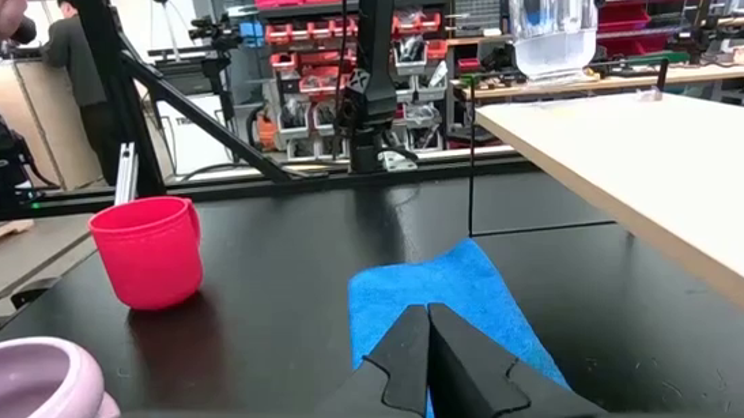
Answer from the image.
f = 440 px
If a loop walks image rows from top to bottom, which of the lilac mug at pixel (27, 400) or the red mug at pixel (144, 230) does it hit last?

The lilac mug.

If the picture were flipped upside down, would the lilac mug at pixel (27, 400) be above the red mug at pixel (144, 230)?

Yes.

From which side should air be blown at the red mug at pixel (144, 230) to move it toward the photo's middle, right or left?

Left.

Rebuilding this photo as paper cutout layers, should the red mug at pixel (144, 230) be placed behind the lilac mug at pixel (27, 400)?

Yes.

